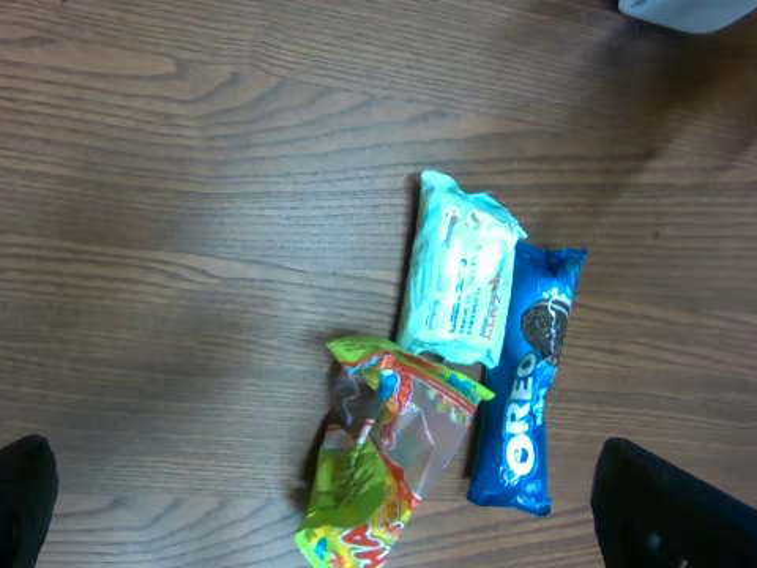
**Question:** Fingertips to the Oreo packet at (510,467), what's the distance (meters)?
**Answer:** 0.304 meters

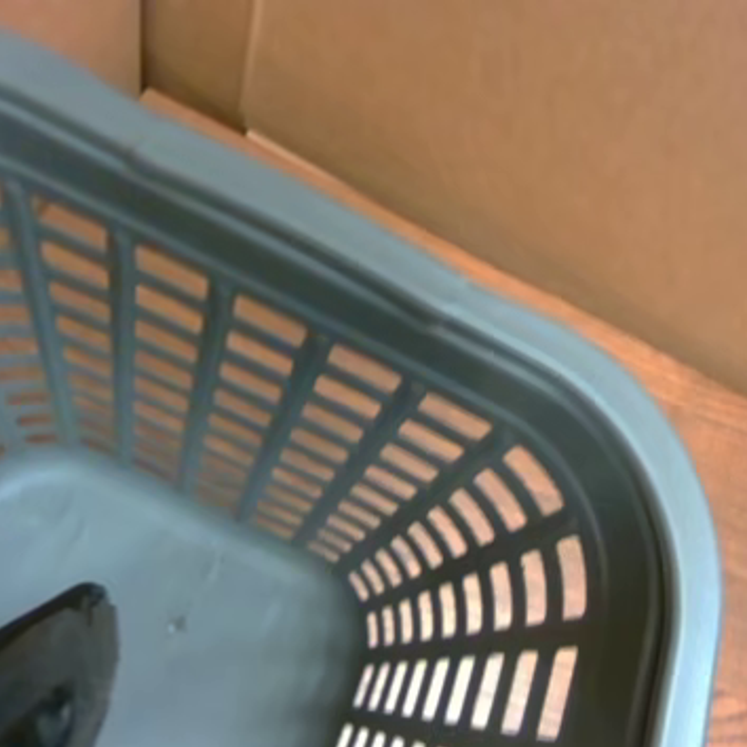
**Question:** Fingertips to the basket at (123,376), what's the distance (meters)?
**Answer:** 0.237 meters

